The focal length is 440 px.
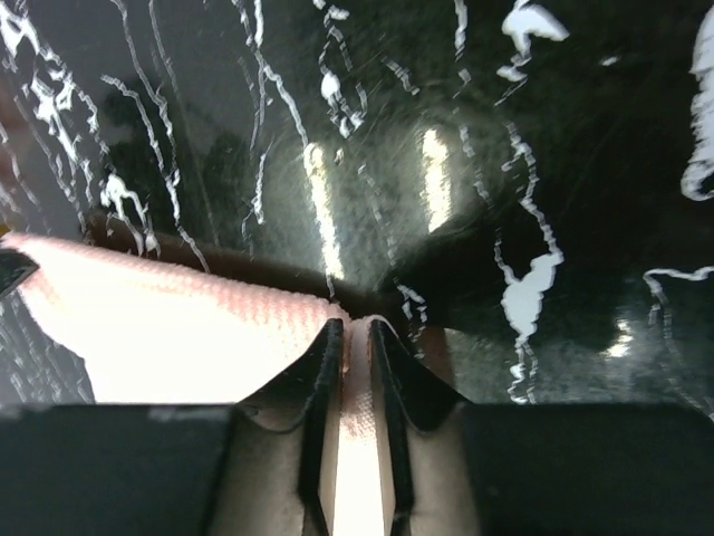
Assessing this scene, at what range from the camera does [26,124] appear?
0.224 m

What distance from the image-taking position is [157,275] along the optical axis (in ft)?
0.648

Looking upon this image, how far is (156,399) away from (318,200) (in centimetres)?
16.0

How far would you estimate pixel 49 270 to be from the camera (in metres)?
0.231

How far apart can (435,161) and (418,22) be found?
35 mm

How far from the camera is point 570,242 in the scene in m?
0.114

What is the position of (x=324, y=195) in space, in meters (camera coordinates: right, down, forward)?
(-0.013, -0.026, 0.148)

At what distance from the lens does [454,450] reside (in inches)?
1.53

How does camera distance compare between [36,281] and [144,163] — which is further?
[36,281]

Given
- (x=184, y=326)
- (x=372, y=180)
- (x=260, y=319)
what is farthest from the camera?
(x=184, y=326)

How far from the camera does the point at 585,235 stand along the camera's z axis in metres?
0.112

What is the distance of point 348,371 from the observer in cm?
14.7

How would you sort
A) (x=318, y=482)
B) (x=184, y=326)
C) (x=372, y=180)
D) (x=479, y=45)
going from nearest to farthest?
1. (x=318, y=482)
2. (x=479, y=45)
3. (x=372, y=180)
4. (x=184, y=326)

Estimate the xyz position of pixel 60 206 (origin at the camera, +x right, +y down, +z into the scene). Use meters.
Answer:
(-0.168, -0.037, 0.242)

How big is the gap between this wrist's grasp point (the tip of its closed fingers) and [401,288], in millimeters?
21

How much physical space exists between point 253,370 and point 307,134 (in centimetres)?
9.8

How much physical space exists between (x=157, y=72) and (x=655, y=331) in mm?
185

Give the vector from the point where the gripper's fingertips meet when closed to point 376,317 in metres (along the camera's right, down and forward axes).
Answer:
(0.007, -0.004, 0.004)

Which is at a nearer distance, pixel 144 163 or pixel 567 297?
pixel 567 297

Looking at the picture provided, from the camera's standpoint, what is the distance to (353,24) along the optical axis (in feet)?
0.390

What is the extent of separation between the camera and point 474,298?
0.136 m

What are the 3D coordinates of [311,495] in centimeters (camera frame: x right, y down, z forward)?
(-0.7, 3.2, 6.3)

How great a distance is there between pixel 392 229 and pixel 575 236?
0.175 feet

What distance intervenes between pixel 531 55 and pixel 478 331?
8.0 centimetres

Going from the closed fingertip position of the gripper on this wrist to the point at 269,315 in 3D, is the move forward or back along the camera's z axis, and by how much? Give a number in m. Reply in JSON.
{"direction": "forward", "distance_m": 0.020}

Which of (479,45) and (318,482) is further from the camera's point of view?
(479,45)

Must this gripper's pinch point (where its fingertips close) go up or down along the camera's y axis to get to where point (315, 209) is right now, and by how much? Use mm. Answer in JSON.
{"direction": "up", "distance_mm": 41}
